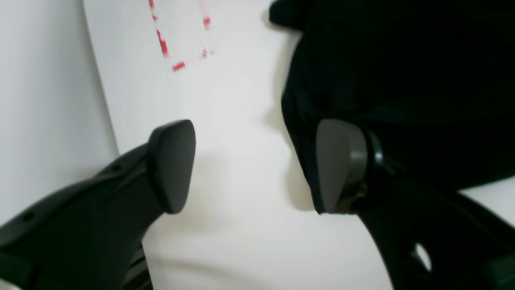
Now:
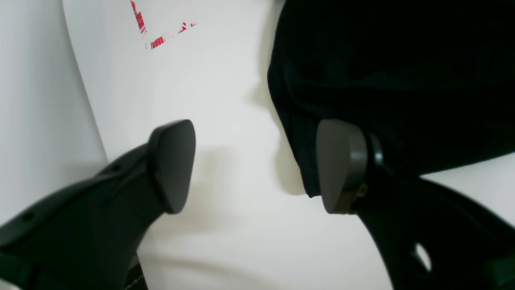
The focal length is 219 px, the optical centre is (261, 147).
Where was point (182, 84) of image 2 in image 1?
[200, 105]
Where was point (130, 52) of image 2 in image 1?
[153, 74]
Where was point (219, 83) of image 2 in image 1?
[235, 105]
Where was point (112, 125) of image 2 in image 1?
[131, 140]
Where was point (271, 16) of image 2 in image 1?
[285, 48]
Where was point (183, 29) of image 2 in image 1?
[204, 56]
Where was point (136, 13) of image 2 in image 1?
[161, 41]
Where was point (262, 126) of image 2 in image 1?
[274, 146]
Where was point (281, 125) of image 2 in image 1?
[292, 146]
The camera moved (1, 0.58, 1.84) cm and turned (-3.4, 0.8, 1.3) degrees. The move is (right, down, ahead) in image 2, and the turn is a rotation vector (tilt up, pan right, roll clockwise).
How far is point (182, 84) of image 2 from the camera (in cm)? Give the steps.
Match in image 1: (200, 105)
Lens distortion: small
With the camera's turn undone = (200, 105) rotated by (3.4, -0.8, -1.3) degrees = (195, 93)
Parallax in x = 195 − 182 = 13 px
Pixels from centre = 195 − 261 = -66 px
Depth = (focal length × move right − pixels from centre × move ahead) / parallax = (219 × 1 − (-66) × 1.84) / 13 = (219 − (-121.44)) / 13 = 340.44 / 13 = 26.2 cm
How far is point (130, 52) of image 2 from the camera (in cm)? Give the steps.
Match in image 1: (153, 74)
Lens distortion: small
With the camera's turn undone = (153, 74) rotated by (3.4, -0.8, -1.3) degrees = (145, 61)
Parallax in x = 145 − 130 = 15 px
Pixels from centre = 145 − 261 = -116 px
Depth = (focal length × move right − pixels from centre × move ahead) / parallax = (219 × 1 − (-116) × 1.84) / 15 = (219 − (-213.44)) / 15 = 432.44 / 15 = 28.8 cm
